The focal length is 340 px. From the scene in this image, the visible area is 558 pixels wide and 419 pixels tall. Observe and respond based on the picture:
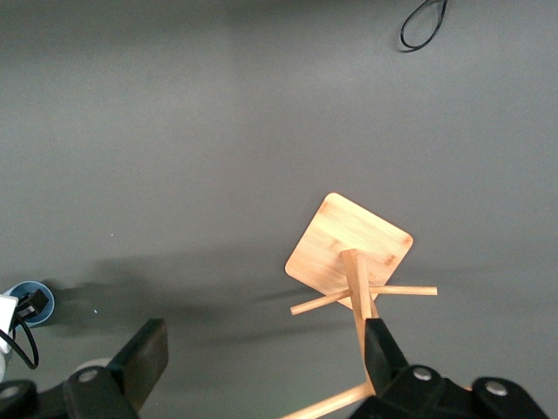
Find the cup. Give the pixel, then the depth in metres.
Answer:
[30,301], 0.585 metres

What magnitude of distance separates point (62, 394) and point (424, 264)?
1.827 ft

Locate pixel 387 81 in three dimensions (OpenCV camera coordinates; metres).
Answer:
(0.161, -0.196, 0.510)

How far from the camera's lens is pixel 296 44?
1.673ft

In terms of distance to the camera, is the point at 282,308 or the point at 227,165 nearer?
the point at 227,165

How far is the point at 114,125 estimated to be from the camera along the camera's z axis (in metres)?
0.559

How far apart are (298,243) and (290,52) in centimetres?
30.3

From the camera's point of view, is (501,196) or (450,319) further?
(450,319)

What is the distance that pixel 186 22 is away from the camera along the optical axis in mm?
516

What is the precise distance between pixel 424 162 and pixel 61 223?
63.5 cm

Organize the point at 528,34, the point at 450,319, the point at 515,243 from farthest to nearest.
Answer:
the point at 450,319 → the point at 515,243 → the point at 528,34

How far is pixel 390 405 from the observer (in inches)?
3.36

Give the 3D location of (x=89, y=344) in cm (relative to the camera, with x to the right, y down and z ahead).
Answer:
(-37.6, 26.2, 65.5)

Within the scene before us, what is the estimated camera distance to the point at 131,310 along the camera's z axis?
0.631m

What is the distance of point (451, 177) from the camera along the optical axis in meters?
0.532

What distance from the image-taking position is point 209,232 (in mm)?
585

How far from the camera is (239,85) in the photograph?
52.9cm

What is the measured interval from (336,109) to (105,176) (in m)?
0.407
